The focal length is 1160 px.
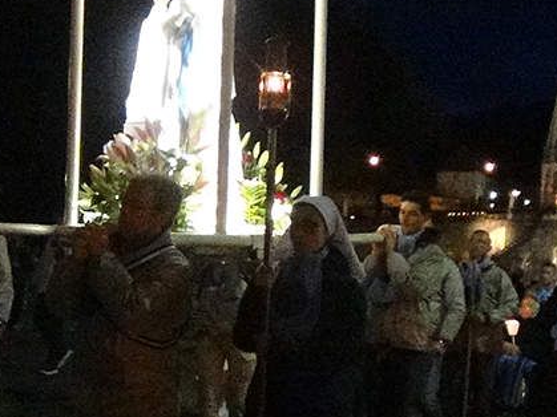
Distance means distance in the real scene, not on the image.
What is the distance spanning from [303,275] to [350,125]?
112ft

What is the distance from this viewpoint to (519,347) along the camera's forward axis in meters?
11.7

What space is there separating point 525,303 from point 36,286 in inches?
185

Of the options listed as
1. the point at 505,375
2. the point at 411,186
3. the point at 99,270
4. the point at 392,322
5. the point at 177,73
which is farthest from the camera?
the point at 411,186

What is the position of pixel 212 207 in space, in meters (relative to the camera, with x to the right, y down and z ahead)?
(-0.50, -0.01, 8.74)

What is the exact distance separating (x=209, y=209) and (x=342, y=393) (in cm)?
417

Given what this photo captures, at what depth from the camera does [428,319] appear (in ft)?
24.4

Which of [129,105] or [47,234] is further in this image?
[129,105]

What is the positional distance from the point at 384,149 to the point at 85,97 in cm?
1741

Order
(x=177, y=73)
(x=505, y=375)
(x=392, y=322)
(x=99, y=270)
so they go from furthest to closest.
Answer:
(x=505, y=375), (x=177, y=73), (x=392, y=322), (x=99, y=270)

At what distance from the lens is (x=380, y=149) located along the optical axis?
132 feet

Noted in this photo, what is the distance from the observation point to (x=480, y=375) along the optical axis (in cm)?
942

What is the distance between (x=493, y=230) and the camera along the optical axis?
7239 cm

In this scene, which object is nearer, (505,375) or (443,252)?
(443,252)

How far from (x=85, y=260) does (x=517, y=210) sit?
69800 millimetres

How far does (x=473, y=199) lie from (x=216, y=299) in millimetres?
71752

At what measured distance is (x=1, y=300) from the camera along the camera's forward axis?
7.80 meters

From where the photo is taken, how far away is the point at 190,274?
4.70 m

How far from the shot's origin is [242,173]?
935 centimetres

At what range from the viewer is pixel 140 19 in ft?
88.2

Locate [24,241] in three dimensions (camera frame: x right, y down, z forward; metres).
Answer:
(-3.25, 0.42, 15.00)

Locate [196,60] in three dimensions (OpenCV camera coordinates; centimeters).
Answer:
(-65, -116, 912)

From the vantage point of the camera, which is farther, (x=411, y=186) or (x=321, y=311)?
(x=411, y=186)
